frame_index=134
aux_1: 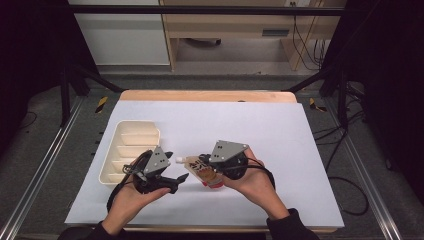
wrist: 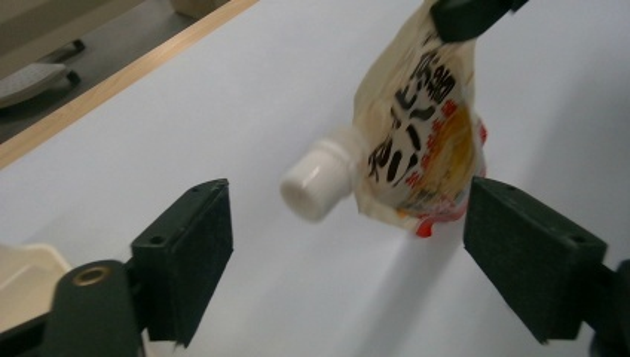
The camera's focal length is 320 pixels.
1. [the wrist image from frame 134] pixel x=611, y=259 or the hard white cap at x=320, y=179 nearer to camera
hard white cap at x=320, y=179
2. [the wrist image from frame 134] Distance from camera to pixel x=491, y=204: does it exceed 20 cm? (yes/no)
No.
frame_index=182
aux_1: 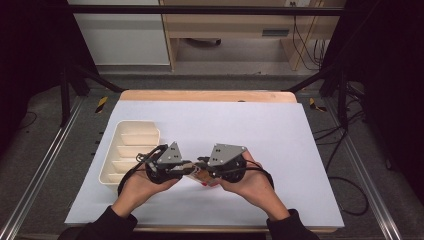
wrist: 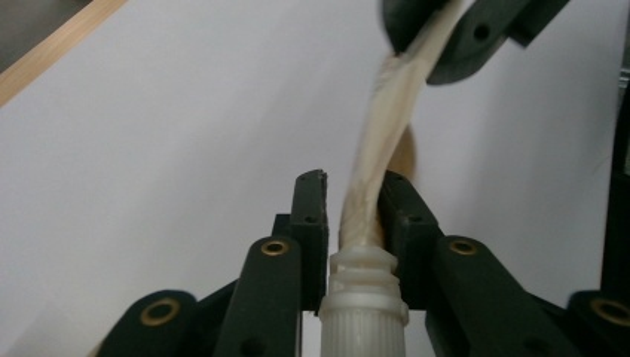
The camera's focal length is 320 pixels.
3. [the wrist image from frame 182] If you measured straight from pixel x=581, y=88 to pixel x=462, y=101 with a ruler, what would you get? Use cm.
8.8
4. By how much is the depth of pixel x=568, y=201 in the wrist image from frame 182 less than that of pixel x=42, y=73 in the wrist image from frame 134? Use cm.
124.3
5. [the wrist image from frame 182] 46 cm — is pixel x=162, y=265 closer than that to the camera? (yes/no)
Yes.
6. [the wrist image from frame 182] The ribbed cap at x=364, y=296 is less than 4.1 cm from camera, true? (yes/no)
No.
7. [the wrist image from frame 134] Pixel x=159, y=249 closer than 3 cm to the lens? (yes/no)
No.
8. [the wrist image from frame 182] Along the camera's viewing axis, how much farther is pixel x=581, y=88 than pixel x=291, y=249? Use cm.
16.7
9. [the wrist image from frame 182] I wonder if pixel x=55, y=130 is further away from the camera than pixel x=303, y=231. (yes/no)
Yes.
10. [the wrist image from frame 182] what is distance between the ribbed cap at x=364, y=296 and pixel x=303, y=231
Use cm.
2.1
